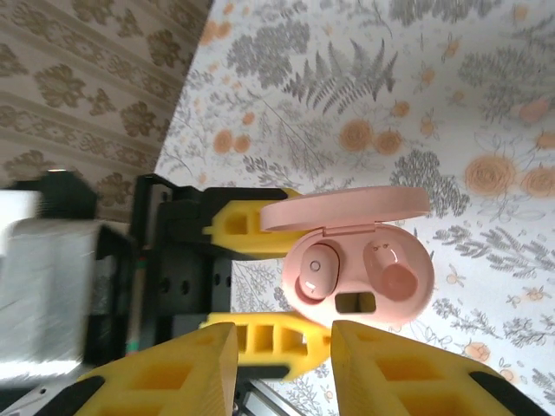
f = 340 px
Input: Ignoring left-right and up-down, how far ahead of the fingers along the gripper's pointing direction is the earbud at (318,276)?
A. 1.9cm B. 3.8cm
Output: B. 3.8cm
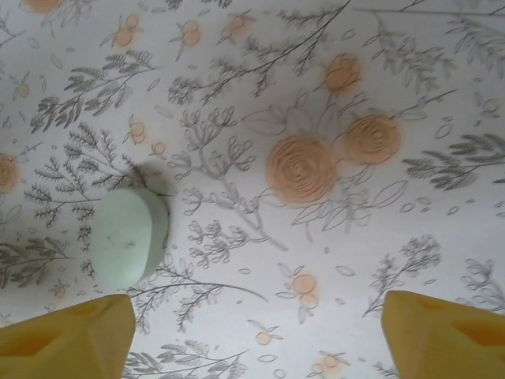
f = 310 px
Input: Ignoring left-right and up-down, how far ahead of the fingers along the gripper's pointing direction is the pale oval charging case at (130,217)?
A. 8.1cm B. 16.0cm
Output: A. 8.1cm
